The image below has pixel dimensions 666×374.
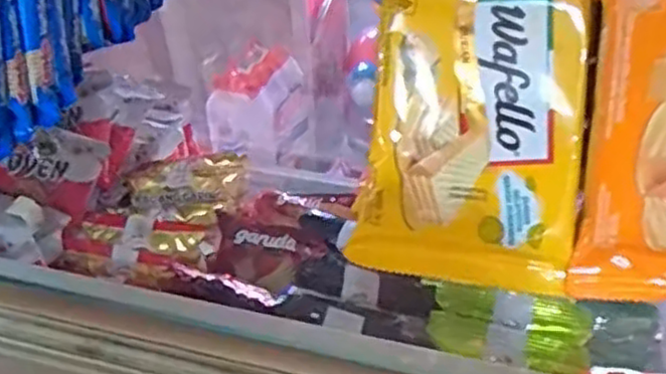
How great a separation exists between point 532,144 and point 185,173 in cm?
40.7

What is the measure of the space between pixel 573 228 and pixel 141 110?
0.457 m

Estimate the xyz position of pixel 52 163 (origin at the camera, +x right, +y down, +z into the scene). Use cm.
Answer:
(-22.8, -2.0, 59.2)

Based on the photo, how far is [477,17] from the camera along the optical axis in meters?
0.303

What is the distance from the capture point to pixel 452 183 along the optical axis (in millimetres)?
312

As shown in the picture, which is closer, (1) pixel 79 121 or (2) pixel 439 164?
(2) pixel 439 164

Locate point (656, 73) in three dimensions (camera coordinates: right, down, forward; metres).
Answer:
(0.116, -0.041, 0.259)

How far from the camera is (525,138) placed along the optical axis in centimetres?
30.4

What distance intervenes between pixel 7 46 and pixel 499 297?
35.1cm

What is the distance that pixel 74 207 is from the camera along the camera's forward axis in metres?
0.598

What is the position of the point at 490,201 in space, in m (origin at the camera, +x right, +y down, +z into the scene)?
(0.067, 0.006, 0.308)

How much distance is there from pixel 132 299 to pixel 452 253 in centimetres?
14.2

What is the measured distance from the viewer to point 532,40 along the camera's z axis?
30.0 cm

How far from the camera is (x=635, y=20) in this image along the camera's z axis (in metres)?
0.254

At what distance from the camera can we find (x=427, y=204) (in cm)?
31.5

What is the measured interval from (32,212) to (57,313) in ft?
0.251

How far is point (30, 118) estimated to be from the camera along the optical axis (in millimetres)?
415

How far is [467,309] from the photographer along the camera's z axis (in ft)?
1.663

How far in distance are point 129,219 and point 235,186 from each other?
0.100 metres
